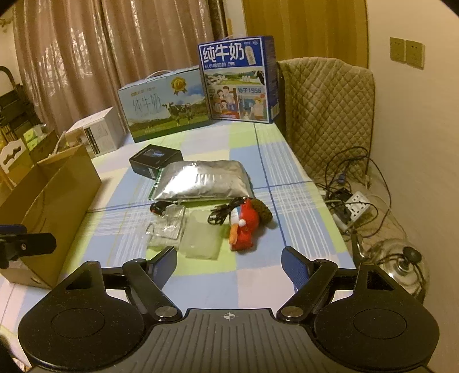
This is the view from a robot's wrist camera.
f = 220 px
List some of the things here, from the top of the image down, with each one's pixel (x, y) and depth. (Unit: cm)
1. blue milk carton box: [239, 75]; 57.6 cm
2. cardboard box: [174, 101]; 62.5 cm
3. beige quilted chair: [328, 103]; 68.5 cm
4. cardboard box: [101, 132]; 63.0 cm
5. small black box: [147, 162]; 48.1 cm
6. silver foil pouch: [184, 180]; 39.8 cm
7. white power strip: [357, 205]; 65.9 cm
8. red plush toy: [244, 219]; 30.7 cm
9. clear plastic package: [167, 229]; 36.8 cm
10. clear plastic package: [201, 239]; 34.5 cm

